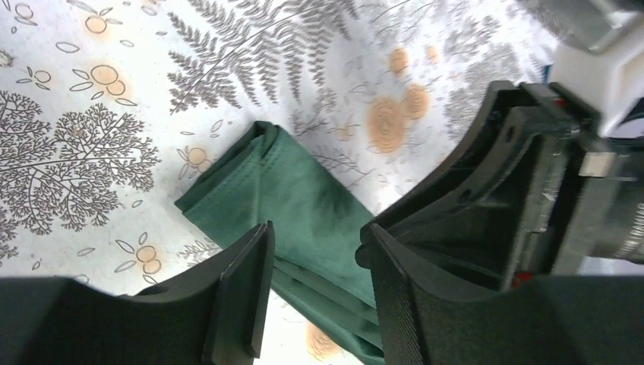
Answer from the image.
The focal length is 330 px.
[INFO] range to the cloth at (266, 182) from gripper tips: 6.0cm
